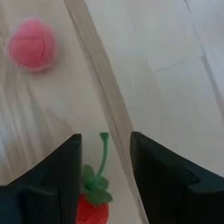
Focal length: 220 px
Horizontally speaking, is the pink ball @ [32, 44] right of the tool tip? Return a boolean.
false
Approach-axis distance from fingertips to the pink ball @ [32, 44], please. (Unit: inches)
1.5
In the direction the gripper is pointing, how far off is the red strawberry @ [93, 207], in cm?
0.9
